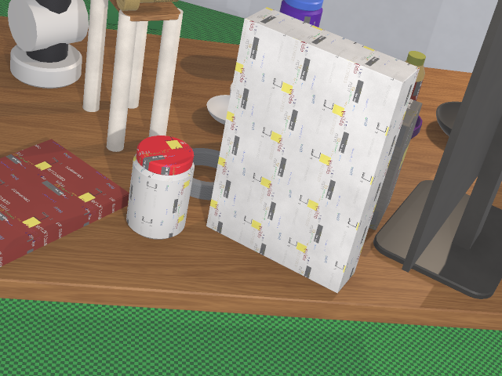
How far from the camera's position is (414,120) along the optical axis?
1.12 m

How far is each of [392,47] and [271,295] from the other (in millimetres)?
2770

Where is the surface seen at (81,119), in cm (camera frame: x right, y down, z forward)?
(-25.4, -10.3, 127.9)

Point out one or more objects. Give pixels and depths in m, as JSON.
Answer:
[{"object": "box", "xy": [307, 145], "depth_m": 0.981}]

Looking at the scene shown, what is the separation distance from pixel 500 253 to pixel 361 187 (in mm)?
306

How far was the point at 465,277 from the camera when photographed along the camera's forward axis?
1108 mm

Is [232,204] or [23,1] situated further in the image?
[23,1]

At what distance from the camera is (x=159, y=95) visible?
1205 millimetres

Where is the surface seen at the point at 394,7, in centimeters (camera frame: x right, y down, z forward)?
(59.4, -75.1, 354.6)

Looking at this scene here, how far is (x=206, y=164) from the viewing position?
1234mm

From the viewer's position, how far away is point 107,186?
111.8 centimetres

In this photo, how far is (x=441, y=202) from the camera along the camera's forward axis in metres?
0.92

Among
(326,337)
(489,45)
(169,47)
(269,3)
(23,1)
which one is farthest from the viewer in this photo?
(269,3)

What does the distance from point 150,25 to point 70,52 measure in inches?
84.73

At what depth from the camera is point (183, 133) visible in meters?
1.30

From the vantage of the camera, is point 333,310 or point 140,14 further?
point 140,14

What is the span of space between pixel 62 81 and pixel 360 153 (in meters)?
0.58

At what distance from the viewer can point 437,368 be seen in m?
2.16
